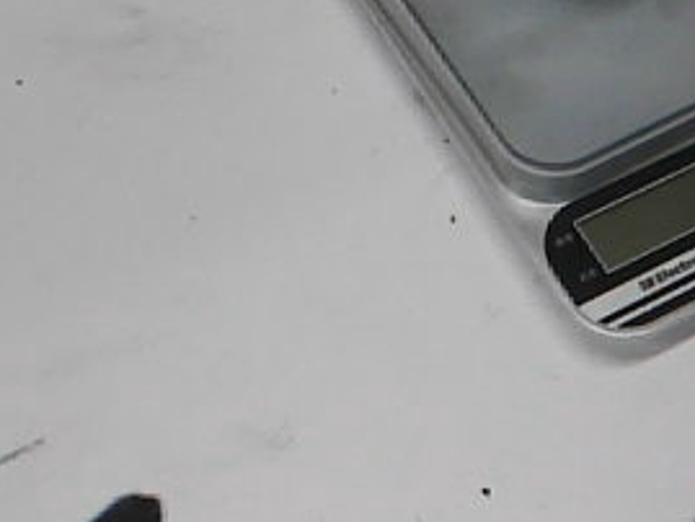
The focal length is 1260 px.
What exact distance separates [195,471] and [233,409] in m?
0.023

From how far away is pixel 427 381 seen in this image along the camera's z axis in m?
0.396

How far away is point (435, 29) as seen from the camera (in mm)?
417

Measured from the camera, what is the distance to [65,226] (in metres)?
0.434

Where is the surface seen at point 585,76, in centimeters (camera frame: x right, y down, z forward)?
(7.6, -5.9, 40.4)

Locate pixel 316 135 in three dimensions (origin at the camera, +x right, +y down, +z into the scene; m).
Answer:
(-0.011, -0.044, 0.445)

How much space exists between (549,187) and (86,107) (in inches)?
6.68

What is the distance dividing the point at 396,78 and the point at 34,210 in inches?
5.21

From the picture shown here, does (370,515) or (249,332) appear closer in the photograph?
(370,515)

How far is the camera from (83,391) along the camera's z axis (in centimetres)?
40.4

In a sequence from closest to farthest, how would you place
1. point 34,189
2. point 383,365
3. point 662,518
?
point 662,518
point 383,365
point 34,189

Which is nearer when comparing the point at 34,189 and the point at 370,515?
the point at 370,515

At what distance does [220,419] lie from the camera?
1.297ft

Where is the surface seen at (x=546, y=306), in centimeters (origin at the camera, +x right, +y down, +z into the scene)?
(6.4, 1.5, 40.6)

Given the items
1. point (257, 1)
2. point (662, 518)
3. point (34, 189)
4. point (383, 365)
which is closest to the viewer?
point (662, 518)

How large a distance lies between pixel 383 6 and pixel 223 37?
0.064 metres

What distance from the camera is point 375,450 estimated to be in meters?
0.386

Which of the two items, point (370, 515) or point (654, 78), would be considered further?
point (654, 78)

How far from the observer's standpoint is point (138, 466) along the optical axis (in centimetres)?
39.0

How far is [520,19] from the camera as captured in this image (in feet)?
1.367

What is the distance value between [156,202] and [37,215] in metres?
0.040

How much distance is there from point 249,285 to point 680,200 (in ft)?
0.466

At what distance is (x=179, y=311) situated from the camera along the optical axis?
16.35 inches
